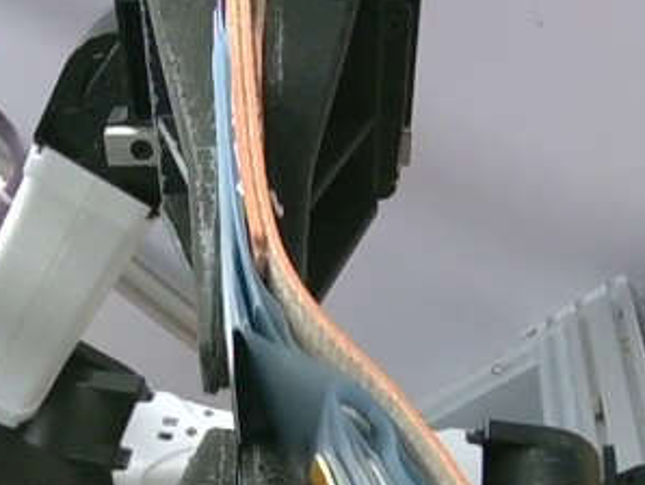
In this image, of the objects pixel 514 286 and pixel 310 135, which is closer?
pixel 310 135

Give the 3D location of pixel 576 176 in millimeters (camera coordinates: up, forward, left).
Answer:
(48, 675, -192)

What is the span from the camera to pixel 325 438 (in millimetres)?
121

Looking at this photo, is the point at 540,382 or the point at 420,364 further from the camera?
the point at 420,364

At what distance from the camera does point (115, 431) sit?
1.443 feet

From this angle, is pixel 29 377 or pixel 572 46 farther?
pixel 572 46

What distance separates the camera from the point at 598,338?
0.699 metres

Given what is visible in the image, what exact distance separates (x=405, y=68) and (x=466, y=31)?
43.7 cm

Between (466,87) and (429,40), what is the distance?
45 mm

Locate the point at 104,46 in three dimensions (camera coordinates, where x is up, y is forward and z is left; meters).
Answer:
(0.076, 0.336, 0.085)

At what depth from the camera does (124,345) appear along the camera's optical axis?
2.578ft

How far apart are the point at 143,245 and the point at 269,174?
60.1 centimetres

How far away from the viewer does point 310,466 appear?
0.124 metres

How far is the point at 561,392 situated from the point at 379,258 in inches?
7.27

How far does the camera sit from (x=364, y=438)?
0.117 m

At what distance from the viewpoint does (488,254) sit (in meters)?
0.726

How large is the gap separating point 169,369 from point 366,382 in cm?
70.1

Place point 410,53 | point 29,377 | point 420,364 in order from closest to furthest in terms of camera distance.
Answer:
point 410,53
point 29,377
point 420,364

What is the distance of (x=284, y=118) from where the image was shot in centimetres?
16.8

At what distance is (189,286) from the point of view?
76.2 cm

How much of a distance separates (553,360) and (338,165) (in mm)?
572

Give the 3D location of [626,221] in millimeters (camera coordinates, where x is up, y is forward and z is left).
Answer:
(14, 692, -236)

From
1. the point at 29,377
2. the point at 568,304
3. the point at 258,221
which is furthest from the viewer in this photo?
the point at 568,304
